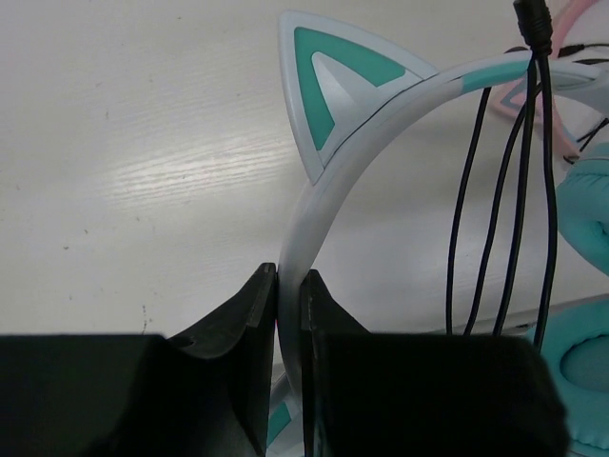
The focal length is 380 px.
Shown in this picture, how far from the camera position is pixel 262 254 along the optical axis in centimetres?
35.8

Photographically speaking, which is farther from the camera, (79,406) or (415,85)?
(415,85)

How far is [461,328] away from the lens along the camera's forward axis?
14.81 inches

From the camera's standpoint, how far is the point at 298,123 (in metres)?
0.12

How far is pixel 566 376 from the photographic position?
0.16 metres

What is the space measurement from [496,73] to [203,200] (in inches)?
10.95

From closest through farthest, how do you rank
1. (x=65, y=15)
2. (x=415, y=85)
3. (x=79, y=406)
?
1. (x=79, y=406)
2. (x=415, y=85)
3. (x=65, y=15)

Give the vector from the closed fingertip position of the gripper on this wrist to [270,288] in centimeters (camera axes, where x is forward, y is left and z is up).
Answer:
(-2.9, 0.5, -0.1)

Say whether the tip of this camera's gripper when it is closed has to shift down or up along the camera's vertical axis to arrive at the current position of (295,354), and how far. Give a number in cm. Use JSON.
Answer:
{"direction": "down", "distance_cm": 2.6}

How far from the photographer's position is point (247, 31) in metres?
0.32

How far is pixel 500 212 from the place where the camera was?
35.5cm

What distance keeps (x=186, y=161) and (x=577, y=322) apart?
30.8 cm

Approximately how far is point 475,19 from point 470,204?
16.3 centimetres

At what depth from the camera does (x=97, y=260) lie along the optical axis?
1.161 ft

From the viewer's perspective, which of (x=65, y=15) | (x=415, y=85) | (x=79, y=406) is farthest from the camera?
(x=65, y=15)

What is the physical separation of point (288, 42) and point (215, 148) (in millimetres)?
239

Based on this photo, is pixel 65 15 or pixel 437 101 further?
pixel 65 15

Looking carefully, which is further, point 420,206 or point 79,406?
point 420,206

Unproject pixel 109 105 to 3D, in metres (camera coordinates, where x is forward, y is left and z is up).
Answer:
(0.330, 0.173, 0.113)

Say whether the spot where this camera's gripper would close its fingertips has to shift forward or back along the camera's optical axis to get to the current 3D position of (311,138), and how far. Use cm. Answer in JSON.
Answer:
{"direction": "back", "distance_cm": 3.1}

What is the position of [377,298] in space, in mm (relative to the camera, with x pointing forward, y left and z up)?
(368, -72, -65)

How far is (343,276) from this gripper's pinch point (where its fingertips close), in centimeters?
22.0

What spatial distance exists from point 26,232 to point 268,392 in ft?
1.12

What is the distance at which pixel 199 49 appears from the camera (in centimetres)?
32.5

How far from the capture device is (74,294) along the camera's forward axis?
0.36 meters

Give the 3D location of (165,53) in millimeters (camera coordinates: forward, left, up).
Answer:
(324, 122, 156)

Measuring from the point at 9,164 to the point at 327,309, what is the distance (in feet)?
1.22
